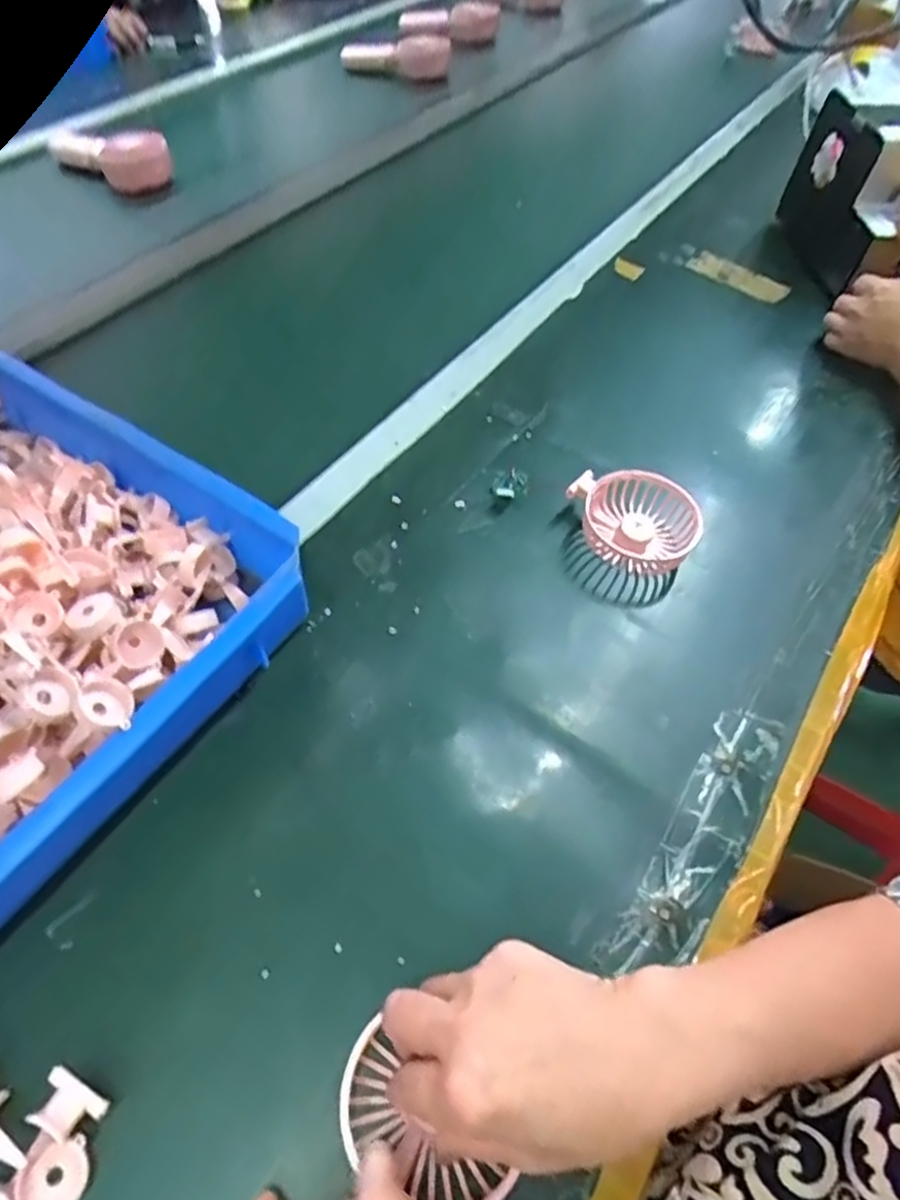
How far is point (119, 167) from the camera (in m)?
0.88
